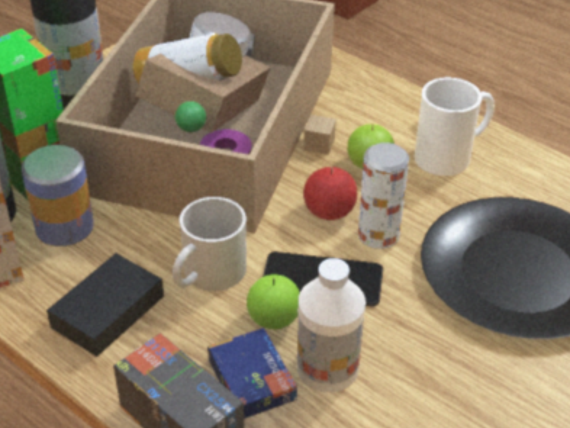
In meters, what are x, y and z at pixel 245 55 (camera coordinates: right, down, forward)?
(-0.057, -0.232, 1.444)

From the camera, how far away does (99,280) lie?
1147mm

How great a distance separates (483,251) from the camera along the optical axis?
48.41 inches

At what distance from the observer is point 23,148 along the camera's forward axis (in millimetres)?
1238

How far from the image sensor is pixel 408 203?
51.21 inches

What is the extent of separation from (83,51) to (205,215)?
1.110ft

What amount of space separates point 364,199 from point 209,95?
0.258m

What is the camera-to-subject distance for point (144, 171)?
4.074ft

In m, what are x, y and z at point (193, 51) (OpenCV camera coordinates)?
(-0.122, -0.216, 1.311)

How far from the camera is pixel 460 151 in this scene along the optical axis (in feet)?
4.330

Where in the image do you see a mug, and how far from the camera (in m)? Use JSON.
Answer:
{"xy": [450, 128], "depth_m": 1.289}

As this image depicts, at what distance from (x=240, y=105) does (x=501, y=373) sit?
531 millimetres

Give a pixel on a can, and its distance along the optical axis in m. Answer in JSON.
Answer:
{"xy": [58, 195], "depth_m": 1.173}

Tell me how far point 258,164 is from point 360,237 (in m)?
0.159

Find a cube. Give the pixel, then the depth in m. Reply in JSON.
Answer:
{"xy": [319, 134], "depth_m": 1.355}

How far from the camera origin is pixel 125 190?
127.4cm

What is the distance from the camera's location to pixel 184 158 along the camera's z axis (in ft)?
3.958
